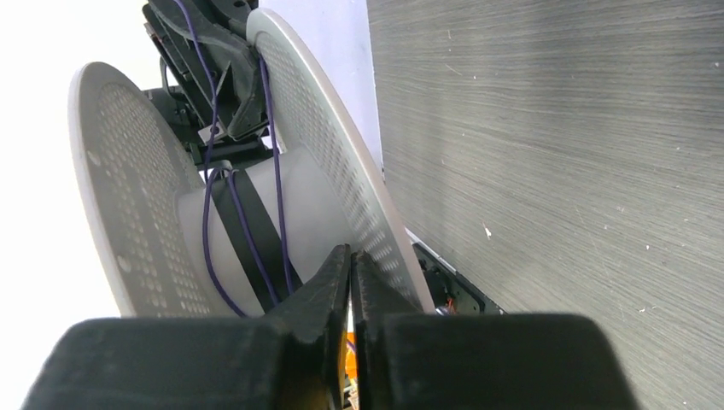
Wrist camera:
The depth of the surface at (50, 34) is 21.8 inches.
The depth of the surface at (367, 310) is 3.2 inches.
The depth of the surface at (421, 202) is 24.5 inches.
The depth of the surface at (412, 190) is 25.4 inches.
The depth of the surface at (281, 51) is 5.6 inches.
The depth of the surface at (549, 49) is 12.3 inches.
